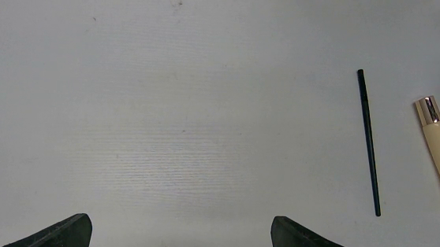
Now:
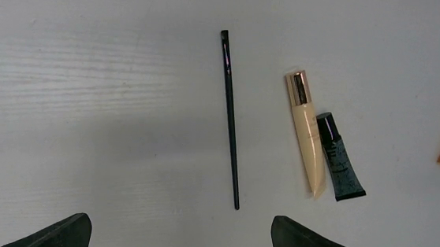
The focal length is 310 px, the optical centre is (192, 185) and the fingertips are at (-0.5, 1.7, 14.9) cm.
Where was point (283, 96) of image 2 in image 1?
[413, 118]
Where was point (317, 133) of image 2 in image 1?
out of view
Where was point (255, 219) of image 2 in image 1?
[396, 228]
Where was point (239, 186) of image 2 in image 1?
[379, 195]
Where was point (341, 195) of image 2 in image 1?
out of view
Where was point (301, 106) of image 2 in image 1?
[432, 125]
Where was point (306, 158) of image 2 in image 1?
out of view
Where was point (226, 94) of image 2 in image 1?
[363, 117]
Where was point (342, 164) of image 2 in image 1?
out of view
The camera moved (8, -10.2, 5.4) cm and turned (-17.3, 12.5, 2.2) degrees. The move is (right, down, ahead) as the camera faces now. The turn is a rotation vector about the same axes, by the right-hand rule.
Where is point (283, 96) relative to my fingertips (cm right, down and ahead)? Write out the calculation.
Match in image 1: (413, 118)
Lens distortion: small
Corrected for the turn = (413, 118) rotated by (17.3, -12.5, -2.2) degrees = (337, 18)
Shift in y = 18 - 96 = -78 px
Pixels from centre = 18 - 185 = -167 px
Depth = (focal length · move down - pixels from centre · move ahead) / shift = (310 · (-10.2) - (-167) · 5.4) / (-78) = (-3162 - (-901.8)) / (-78) = -2260.2 / (-78) = 29.0 cm
Right of the camera ≈ 8.6 cm
Down from the camera ≈ -8.5 cm
Offset = (right, down, depth) - fingertips = (8.6, -8.5, 29.0) - (-0.5, 1.7, 14.9) = (9.1, -10.2, 14.1) cm
Between the fingers? no
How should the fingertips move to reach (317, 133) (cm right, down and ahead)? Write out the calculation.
Match in image 1: out of view, so can't triangulate
Depth ≈ 28.9 cm
Right of the camera ≈ 11.8 cm
Down from the camera ≈ -5.0 cm
Offset = (right, down, depth) - fingertips = (11.8, -5.0, 28.9) - (-0.5, 1.7, 14.9) = (12.3, -6.7, 14.0) cm
Between the fingers? no
